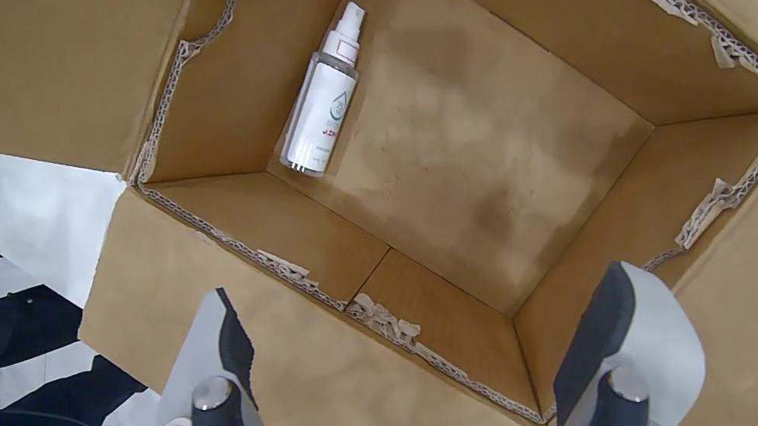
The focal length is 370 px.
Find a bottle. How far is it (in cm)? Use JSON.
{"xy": [321, 103], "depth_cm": 30.8}
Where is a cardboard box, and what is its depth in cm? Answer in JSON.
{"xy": [557, 108], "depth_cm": 32.0}
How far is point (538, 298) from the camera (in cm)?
34.7
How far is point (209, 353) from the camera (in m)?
0.09
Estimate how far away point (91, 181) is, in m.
0.40
